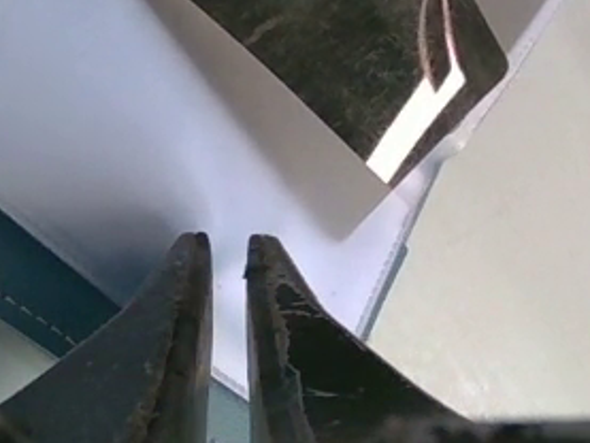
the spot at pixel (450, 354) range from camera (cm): 20.6
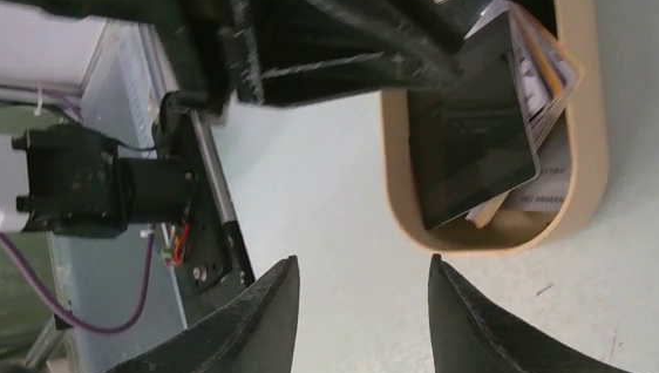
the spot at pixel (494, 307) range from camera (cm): 9.9
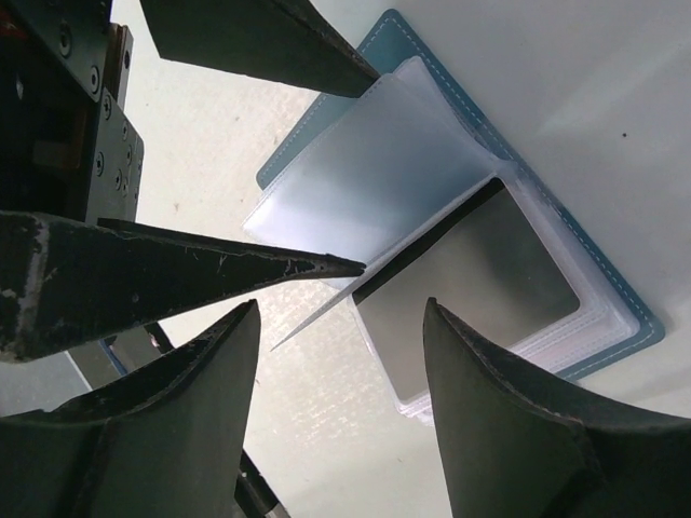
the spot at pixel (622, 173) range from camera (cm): 15.7
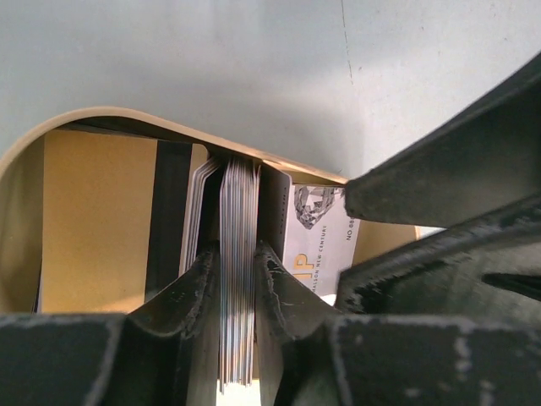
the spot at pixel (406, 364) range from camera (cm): 3.1
